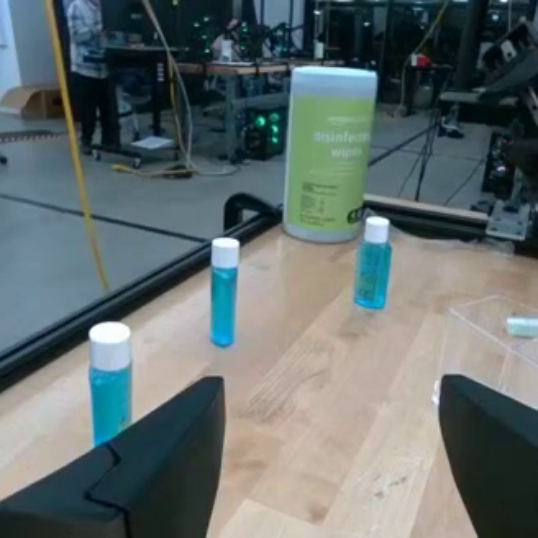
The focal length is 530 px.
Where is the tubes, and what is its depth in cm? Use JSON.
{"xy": [225, 294], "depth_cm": 45.5}
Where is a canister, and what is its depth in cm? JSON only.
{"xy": [330, 130], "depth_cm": 64.4}
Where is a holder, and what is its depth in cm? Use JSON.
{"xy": [522, 353], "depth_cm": 48.6}
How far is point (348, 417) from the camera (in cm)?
39.5
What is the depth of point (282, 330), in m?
0.51
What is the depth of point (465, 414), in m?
0.09
